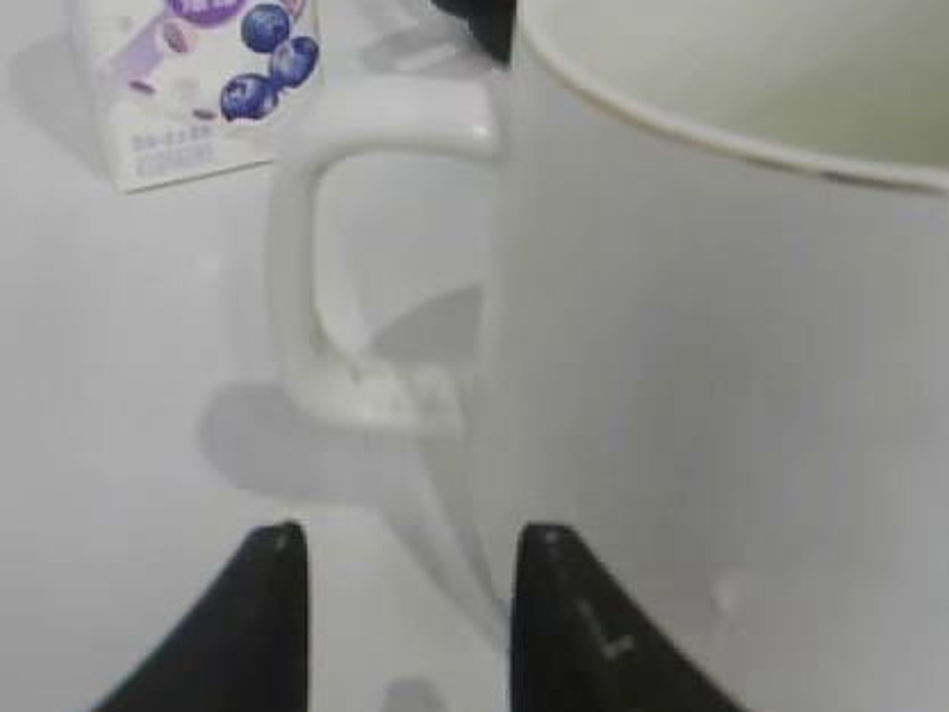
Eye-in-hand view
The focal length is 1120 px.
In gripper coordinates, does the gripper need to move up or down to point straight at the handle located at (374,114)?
It's up.

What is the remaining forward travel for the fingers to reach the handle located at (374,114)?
I'd say 36 millimetres.

